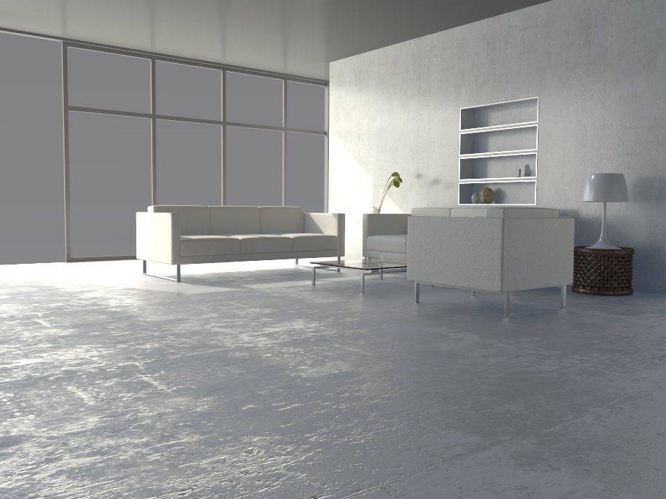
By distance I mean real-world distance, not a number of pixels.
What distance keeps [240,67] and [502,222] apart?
578 centimetres

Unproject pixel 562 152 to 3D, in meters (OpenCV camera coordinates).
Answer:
(2.02, -0.85, 5.70)

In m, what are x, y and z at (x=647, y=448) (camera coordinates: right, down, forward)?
(0.85, 0.54, 1.75)

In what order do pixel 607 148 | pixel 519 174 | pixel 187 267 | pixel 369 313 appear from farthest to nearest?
pixel 187 267 > pixel 519 174 > pixel 607 148 > pixel 369 313

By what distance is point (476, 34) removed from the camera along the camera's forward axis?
641 centimetres

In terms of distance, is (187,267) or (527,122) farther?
(187,267)

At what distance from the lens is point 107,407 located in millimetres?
2099

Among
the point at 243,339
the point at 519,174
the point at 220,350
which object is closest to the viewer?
the point at 220,350

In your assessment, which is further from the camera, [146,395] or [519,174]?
[519,174]

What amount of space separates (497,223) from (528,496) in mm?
2507

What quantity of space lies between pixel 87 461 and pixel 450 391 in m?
1.22

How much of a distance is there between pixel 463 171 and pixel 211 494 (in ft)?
18.4

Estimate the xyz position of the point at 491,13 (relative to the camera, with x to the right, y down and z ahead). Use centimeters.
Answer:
(151, -224, 614)

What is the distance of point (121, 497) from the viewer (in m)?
1.45

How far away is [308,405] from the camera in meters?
2.12

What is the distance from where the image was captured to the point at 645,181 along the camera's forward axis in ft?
16.8

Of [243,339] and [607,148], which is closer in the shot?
[243,339]

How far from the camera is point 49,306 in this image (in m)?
4.18

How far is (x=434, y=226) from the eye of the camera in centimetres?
420

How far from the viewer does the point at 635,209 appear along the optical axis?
5193 millimetres

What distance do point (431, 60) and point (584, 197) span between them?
2638 millimetres

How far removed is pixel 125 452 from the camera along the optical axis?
171 centimetres

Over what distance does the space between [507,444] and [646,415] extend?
1.86 feet
